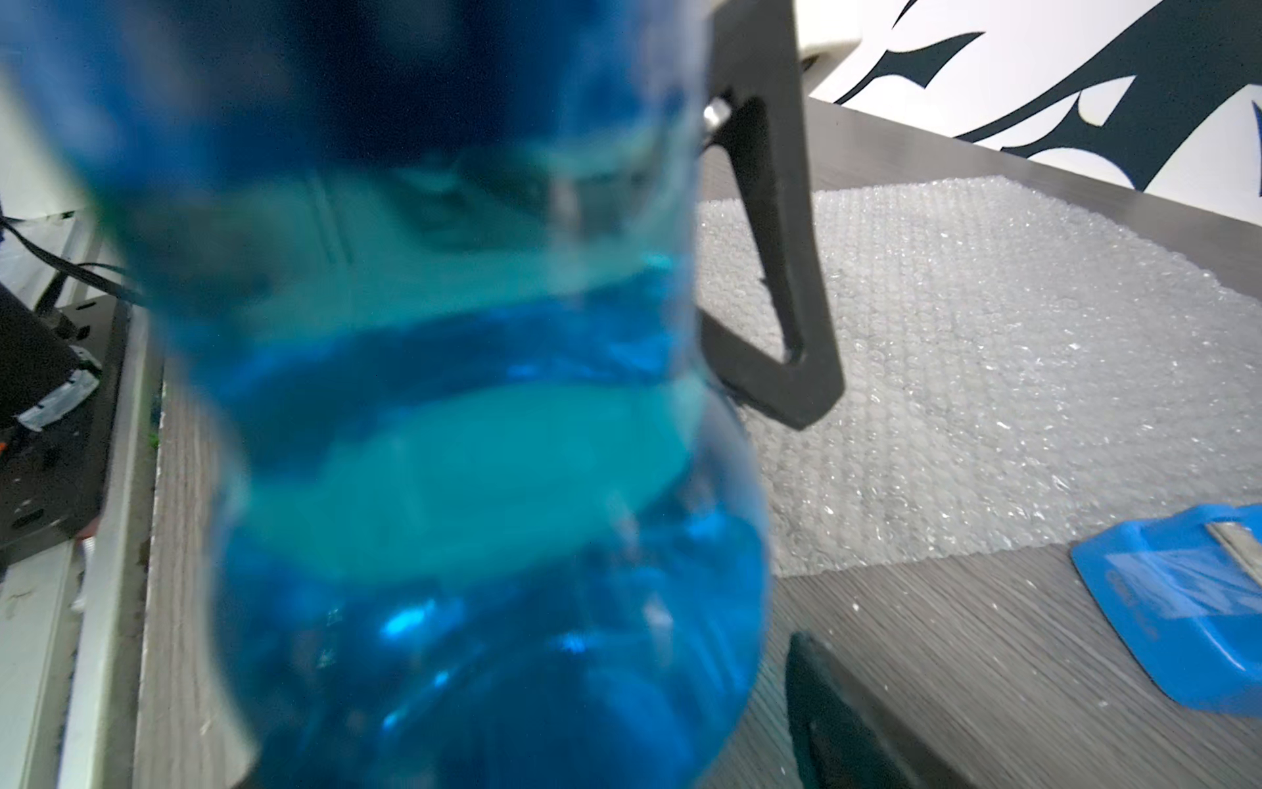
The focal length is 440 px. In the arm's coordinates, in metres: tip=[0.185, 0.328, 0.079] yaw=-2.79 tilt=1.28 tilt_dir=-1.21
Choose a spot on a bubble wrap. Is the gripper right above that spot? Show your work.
Bubble wrap: at (1045, 409)
Spot straight below the gripper: (622, 730)
Offset right in the picture ≈ 0.209 m
Offset up in the picture ≈ 0.119 m
Picture right, in the arm's axes = (cos(yaw), sin(yaw)) = (cos(-2.79), sin(-2.79)) = (-0.939, -0.344)
Picture up, in the arm's axes = (-sin(yaw), cos(yaw)) = (0.344, -0.939)
Move = offset right × picture right + offset up × picture up = 0.209 × (-0.939, -0.344) + 0.119 × (0.344, -0.939) = (-0.155, -0.184) m
Target = tip + move = (0.185, 0.328) + (-0.155, -0.184) = (0.030, 0.144) m
Distance to move = √((-0.155)² + (-0.184)²) = 0.241 m
Lined up (within 0.02 m)? 0.241 ≥ 0.02, so no
